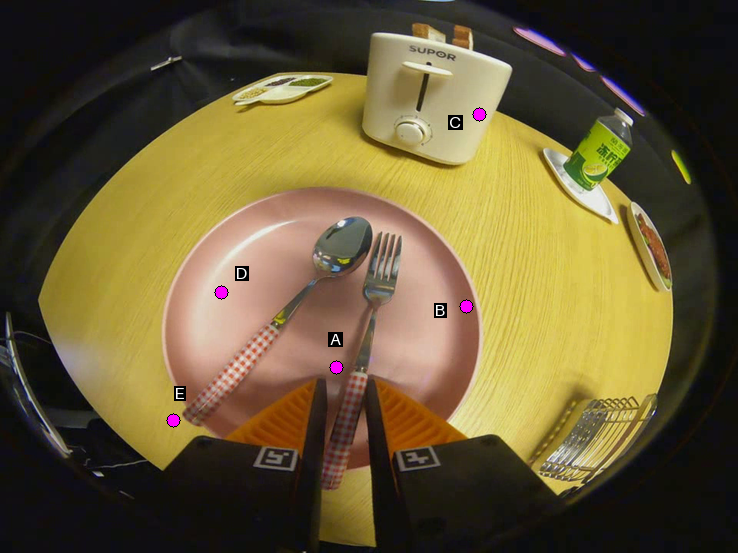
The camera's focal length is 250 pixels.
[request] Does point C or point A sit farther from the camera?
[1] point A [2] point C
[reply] 2
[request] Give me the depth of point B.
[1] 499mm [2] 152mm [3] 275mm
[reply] 2
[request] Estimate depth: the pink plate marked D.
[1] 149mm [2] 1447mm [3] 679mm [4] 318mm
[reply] 1
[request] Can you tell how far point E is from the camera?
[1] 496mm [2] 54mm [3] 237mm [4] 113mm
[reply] 4
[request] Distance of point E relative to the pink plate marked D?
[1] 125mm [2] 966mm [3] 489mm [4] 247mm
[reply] 1
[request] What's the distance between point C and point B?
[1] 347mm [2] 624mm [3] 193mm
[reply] 3
